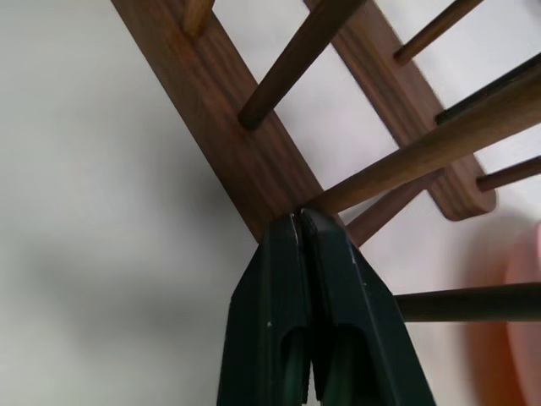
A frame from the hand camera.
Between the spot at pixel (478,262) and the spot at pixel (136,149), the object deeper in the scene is the spot at pixel (478,262).
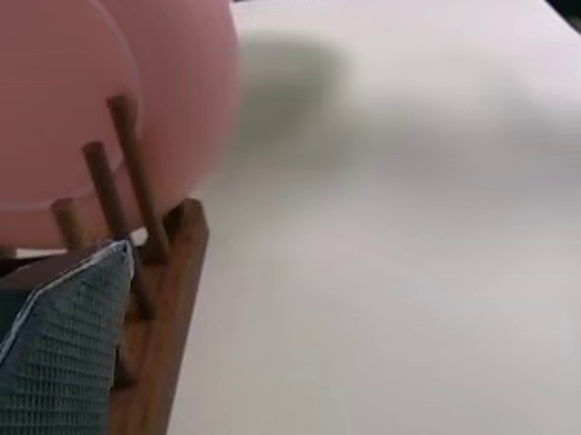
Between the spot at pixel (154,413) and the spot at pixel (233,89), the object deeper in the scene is the spot at pixel (233,89).
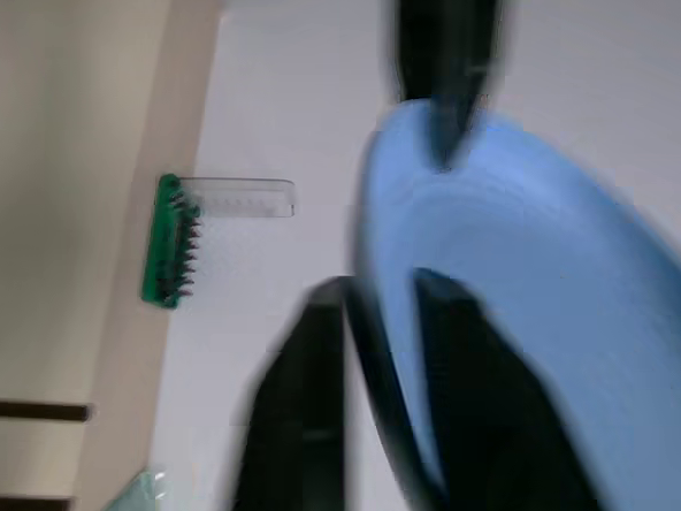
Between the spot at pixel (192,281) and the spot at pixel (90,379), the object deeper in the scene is the spot at pixel (192,281).
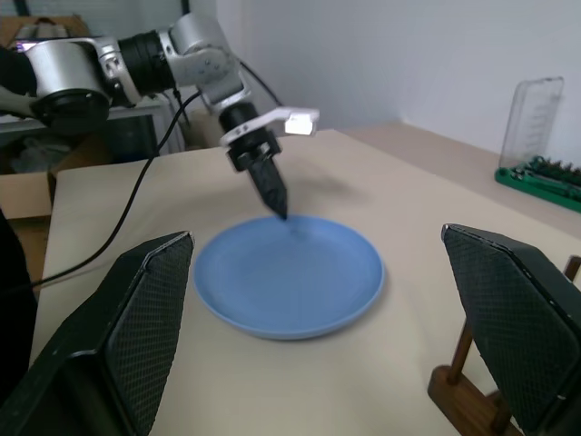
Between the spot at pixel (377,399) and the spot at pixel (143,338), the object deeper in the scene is the spot at pixel (377,399).
